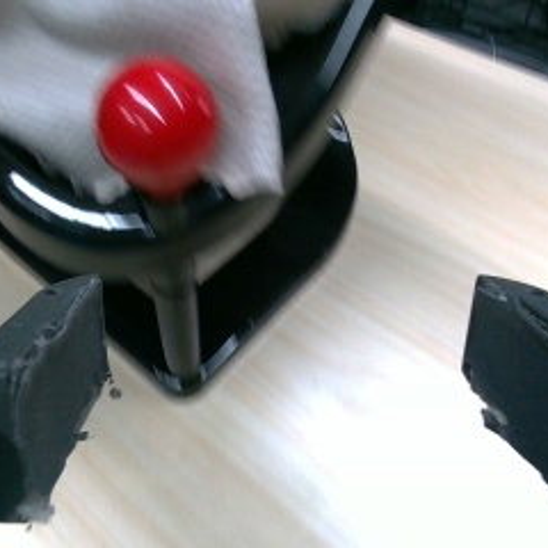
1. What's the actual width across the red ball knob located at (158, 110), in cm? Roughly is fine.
That'd be about 3 cm.
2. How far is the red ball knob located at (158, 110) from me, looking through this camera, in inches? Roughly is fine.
Looks like 4 in.
